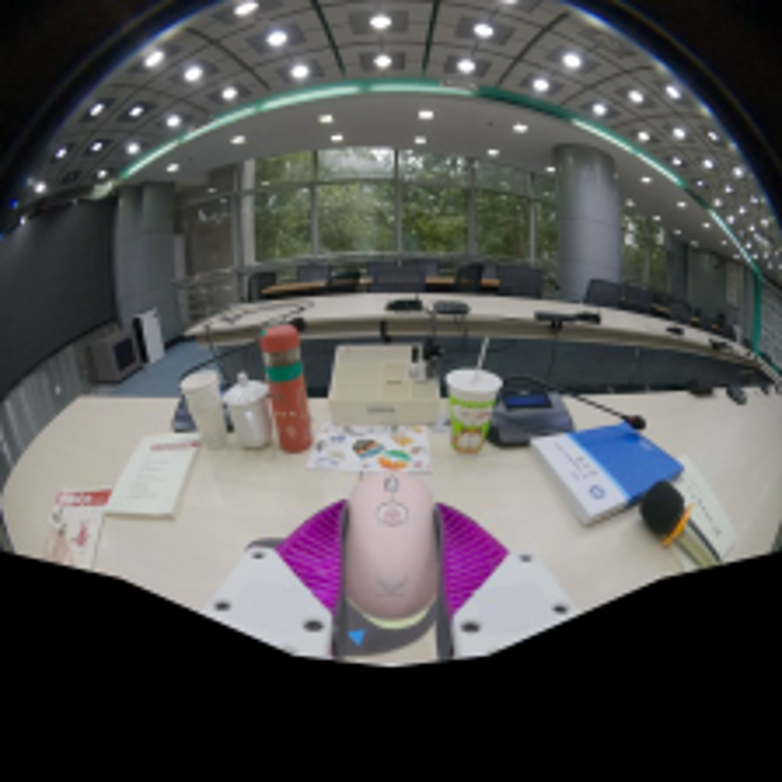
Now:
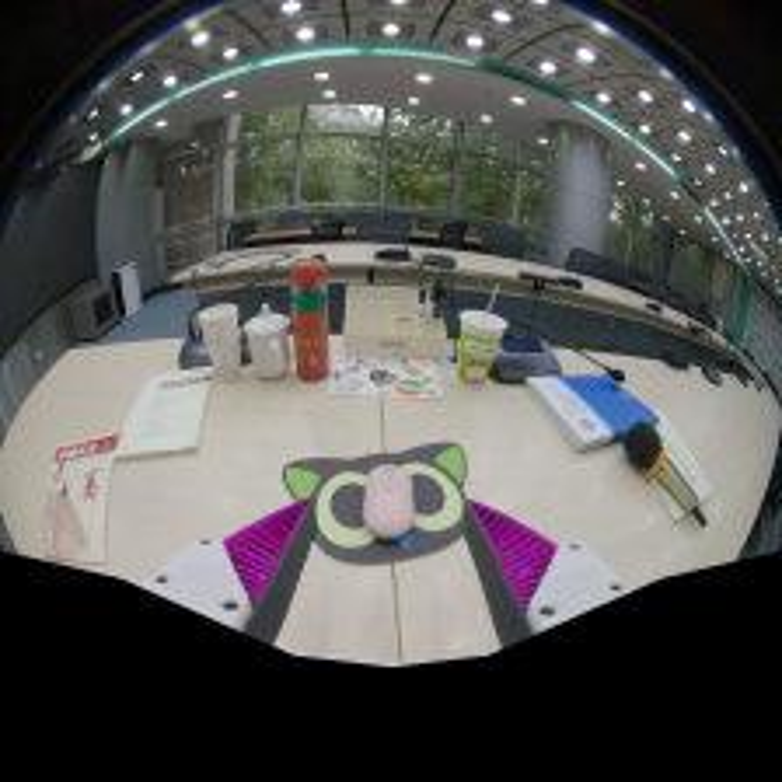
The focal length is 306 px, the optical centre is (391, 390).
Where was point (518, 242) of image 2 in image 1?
[537, 280]
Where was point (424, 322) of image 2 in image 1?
[416, 384]
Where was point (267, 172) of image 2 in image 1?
[287, 221]
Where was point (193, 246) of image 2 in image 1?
[217, 295]
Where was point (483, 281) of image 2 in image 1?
[498, 326]
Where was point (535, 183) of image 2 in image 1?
[550, 215]
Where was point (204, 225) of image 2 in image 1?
[228, 274]
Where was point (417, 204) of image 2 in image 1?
[437, 249]
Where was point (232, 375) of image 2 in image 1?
[217, 442]
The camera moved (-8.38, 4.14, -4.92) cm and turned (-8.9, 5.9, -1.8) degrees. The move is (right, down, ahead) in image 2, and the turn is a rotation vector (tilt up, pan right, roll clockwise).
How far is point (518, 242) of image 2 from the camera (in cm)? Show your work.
Match in image 1: (537, 280)
Lens distortion: too large to triangulate
Depth ~ 279.4 cm
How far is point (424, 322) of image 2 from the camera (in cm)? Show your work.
Match in image 1: (416, 384)
Lens distortion: small
Corrected for the turn = (416, 384) rotated by (8.9, -5.9, 1.8) degrees = (385, 336)
Disparity in x = 385 - 424 = -39 px
Pixels from centre = 385 - 391 = -6 px
Depth = (focal length * move right - pixels from centre * move ahead) / disparity = (306 * (-8.38) - (-6) * (-4.92)) / (-39) = (-2564.28 - 29.52) / (-39) = -2593.8 / (-39) = 66.5 cm
